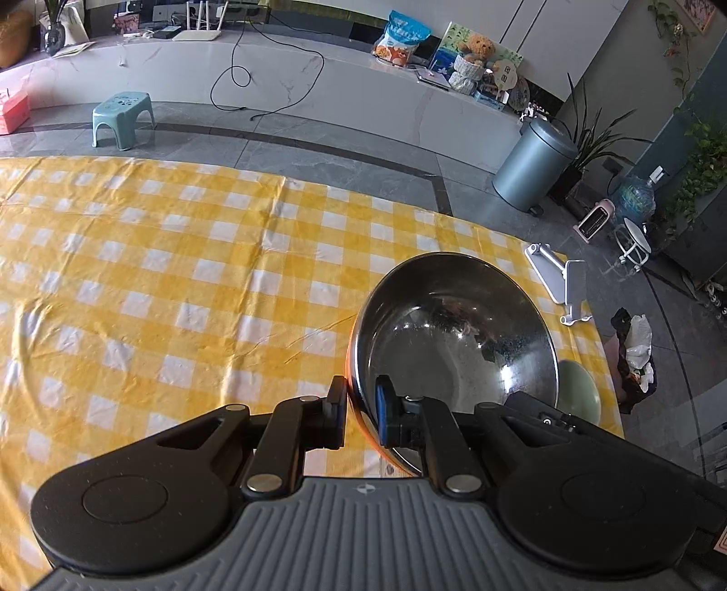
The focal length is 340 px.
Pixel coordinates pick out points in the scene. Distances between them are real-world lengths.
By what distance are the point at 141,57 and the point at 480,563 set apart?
1644mm

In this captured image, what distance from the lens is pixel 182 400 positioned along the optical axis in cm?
24.4

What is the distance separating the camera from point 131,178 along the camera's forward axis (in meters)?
0.35

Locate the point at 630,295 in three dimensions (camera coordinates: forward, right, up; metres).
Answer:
(1.397, 1.415, 0.043)

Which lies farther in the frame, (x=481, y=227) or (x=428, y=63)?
(x=428, y=63)

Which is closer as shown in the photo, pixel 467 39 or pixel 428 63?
pixel 467 39

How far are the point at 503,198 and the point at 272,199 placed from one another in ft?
4.14

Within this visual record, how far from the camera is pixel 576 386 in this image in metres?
0.34

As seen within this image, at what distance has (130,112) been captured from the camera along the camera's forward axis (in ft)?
2.67

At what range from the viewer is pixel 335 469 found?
25.4cm

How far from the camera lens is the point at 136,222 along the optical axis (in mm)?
317

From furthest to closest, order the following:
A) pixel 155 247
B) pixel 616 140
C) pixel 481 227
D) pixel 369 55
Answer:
pixel 616 140, pixel 369 55, pixel 481 227, pixel 155 247

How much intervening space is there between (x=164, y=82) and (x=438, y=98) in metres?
1.15

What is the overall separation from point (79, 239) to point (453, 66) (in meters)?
1.50

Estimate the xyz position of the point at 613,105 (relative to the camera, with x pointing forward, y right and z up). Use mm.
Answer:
(1232, 1361, 1081)

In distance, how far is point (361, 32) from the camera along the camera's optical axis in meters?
1.14

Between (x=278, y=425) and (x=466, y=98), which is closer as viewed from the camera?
(x=278, y=425)

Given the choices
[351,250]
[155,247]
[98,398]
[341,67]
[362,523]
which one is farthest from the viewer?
[341,67]

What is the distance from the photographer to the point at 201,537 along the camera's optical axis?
0.04 metres

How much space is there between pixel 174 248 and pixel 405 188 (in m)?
0.99

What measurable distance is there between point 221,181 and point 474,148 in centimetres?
129.6

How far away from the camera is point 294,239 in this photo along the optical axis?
0.37m

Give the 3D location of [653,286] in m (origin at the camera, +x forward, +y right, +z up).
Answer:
(1.591, 1.863, 0.113)
